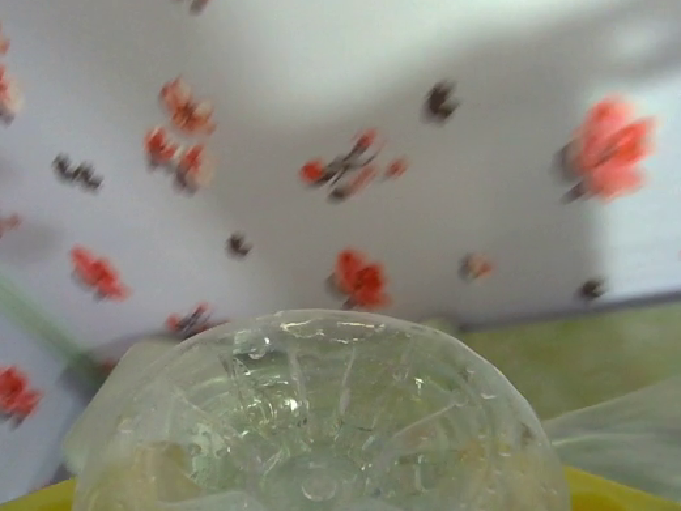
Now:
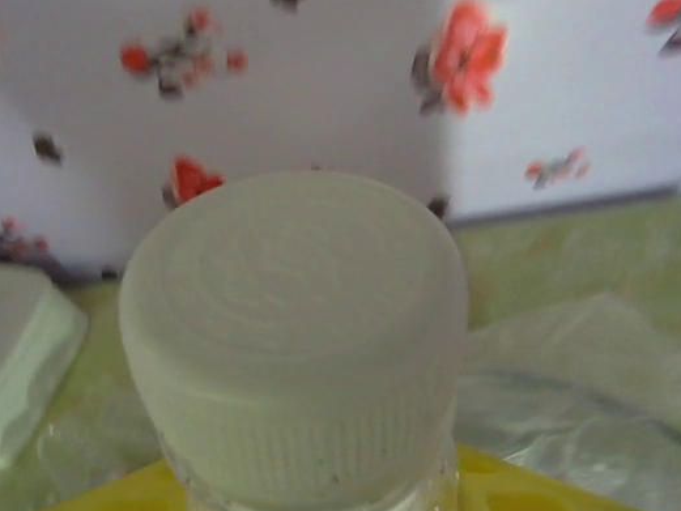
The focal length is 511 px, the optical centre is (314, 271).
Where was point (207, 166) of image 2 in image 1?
[368, 257]
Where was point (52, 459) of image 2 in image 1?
out of view
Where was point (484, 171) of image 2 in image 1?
[639, 253]
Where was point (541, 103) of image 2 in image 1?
out of view
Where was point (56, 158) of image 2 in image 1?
[243, 254]
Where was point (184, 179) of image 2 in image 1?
[347, 268]
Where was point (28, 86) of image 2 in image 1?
[229, 199]
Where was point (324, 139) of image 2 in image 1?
[474, 229]
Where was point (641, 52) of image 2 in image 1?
out of view
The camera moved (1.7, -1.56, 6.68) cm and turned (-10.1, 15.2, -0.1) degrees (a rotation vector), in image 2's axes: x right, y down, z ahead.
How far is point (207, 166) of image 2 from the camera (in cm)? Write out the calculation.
Match in image 1: (368, 257)
Lens distortion: small
Without the rotation = (368, 257) rotated by (10.1, -15.2, 0.1) degrees = (231, 164)
Disparity in x = 231 − 207 = 24 px
Pixels from centre = 231 − 314 = -83 px
Depth = (focal length × move right − pixels from centre × move ahead) ÷ disparity = (511 × 1.7 − (-83) × 6.68) ÷ 24 = (868.7 − (-554.44)) ÷ 24 = 1423.14 ÷ 24 = 59.3 cm
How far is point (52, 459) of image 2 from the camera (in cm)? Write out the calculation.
Match in image 1: out of view, so can't triangulate
Estimated depth ≈ 59.5 cm
